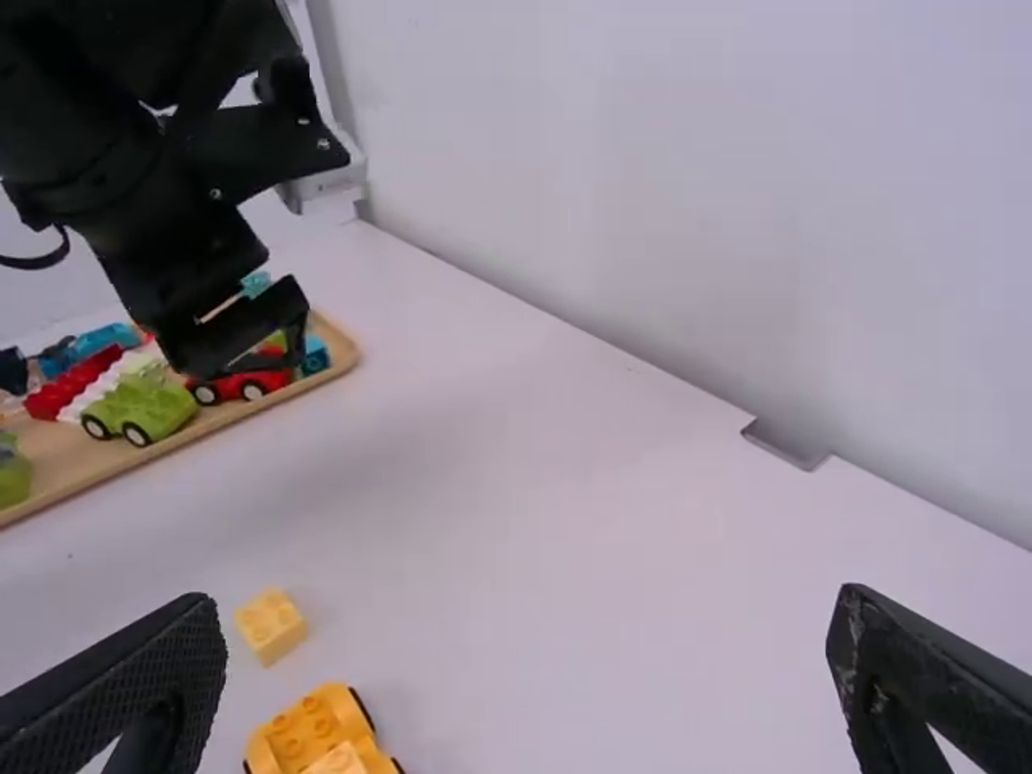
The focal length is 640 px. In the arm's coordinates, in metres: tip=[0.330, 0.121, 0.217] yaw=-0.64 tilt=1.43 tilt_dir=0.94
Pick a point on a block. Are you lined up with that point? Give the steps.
Block: pixel (270, 621)
Spot straight below the gripper: below the image
Error right in the image ≈ -0.170 m
Error up in the image ≈ 0.179 m
Image right, in the arm's axes = (cos(yaw), sin(yaw)) = (cos(-0.64), sin(-0.64)) = (0.802, -0.597)
Image up, in the arm's axes = (-sin(yaw), cos(yaw)) = (0.597, 0.802)
Move = error right · image right + error up · image up = -0.170 · (0.802, -0.597) + 0.179 · (0.597, 0.802) = (-0.029, 0.245) m
New position = tip + move = (0.330, 0.121) + (-0.029, 0.245) = (0.301, 0.366) m
Distance to move = √((-0.029)² + 0.245²) = 0.247 m
Lined up (within 0.02 m)? 0.247 ≥ 0.02, so no
